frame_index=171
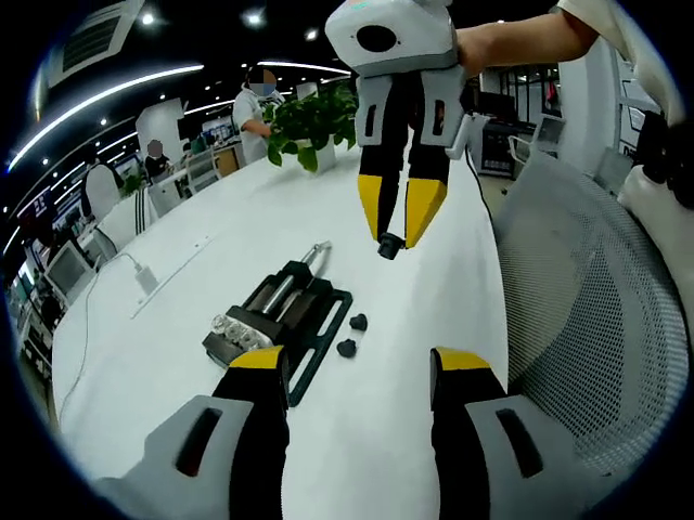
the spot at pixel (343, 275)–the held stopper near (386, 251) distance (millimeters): 166
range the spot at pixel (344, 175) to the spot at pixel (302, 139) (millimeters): 177
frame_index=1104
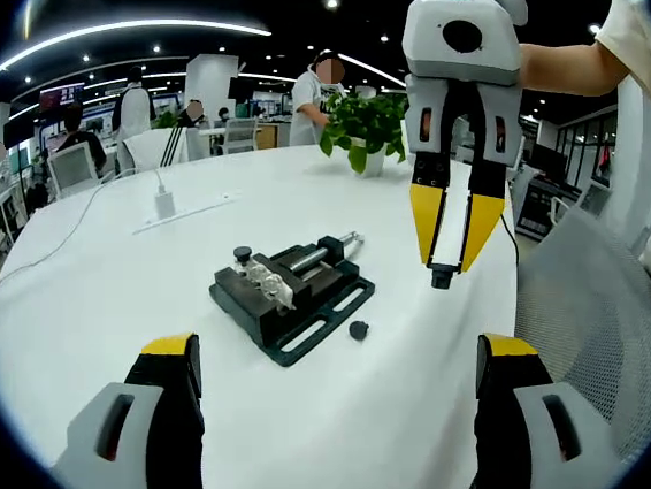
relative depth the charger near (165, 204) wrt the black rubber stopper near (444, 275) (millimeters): 271
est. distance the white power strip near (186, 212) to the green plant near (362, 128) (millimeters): 556
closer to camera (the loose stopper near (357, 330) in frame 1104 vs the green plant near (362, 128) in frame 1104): loose stopper
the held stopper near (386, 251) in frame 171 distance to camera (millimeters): 154
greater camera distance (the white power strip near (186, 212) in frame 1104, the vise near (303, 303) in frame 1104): white power strip
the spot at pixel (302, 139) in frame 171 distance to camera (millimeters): 643
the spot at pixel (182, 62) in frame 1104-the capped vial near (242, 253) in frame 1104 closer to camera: capped vial near (242, 253) in frame 1104
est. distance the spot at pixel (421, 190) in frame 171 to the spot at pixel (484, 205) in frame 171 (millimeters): 386
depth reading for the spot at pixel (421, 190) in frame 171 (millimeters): 135
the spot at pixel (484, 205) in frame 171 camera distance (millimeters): 433
